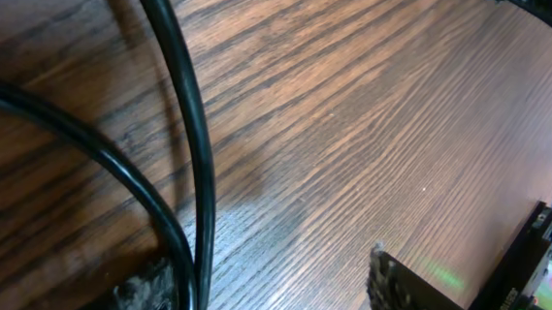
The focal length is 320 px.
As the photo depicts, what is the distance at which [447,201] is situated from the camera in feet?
0.685

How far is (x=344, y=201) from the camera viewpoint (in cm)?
13.9

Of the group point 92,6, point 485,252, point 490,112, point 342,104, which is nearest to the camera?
point 92,6

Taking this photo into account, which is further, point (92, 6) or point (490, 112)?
point (490, 112)

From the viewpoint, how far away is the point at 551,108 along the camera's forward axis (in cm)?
29.6

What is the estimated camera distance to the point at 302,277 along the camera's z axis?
0.137 m

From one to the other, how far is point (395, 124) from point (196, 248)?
0.103 m

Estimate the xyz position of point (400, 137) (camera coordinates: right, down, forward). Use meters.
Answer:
(0.060, -0.009, 0.151)

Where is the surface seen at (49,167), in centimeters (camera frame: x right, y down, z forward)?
(-5.0, 0.3, 6.9)

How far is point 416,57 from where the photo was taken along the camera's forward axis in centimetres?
14.0

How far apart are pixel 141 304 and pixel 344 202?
92 millimetres

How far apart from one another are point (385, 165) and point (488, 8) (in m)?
0.106

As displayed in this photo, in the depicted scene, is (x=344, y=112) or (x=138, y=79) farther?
(x=344, y=112)

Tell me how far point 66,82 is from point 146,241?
46mm

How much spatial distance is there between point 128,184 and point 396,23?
11.5 cm

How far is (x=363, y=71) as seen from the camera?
0.122m

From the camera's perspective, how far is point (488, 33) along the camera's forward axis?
0.575ft

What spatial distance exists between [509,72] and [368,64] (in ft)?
0.499

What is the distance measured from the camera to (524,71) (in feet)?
0.743

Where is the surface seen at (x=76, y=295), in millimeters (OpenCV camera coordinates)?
(-51, 36, 81)

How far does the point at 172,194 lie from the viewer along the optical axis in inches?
3.51

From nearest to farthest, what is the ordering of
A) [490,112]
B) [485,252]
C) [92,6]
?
[92,6] < [490,112] < [485,252]

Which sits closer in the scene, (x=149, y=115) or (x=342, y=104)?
(x=149, y=115)
